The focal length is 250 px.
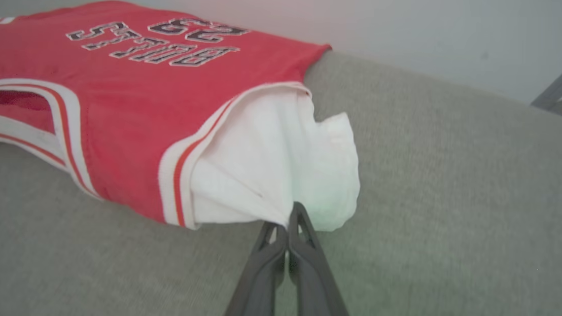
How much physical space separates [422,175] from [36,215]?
300 millimetres

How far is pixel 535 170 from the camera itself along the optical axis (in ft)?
0.709

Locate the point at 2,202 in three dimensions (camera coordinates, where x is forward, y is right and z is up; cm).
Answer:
(18.1, -21.6, -3.4)

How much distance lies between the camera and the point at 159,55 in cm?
25.0

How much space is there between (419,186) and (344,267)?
0.091 metres

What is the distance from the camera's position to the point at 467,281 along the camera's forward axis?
0.162 meters

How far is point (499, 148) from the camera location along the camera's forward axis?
8.92 inches

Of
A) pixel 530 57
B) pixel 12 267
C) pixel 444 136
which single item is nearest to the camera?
pixel 12 267

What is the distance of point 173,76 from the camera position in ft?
0.724

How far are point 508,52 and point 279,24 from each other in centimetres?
34.1

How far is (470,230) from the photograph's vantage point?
0.596ft

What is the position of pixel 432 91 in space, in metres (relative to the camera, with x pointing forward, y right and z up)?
(0.266, 0.161, 0.071)

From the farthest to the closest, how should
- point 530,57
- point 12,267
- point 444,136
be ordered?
point 530,57 > point 444,136 > point 12,267

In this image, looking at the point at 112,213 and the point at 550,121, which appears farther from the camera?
the point at 550,121

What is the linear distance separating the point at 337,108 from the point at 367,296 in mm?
162

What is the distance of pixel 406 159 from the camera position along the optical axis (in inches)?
8.39

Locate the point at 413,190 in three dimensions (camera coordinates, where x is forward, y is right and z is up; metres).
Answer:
(0.197, 0.105, -0.026)

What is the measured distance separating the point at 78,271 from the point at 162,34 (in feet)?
0.831

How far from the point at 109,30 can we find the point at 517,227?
1.434ft

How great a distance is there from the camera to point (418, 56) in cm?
39.1

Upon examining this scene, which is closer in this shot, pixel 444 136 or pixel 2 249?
pixel 2 249

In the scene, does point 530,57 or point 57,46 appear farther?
point 530,57

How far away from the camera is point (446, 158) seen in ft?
0.709
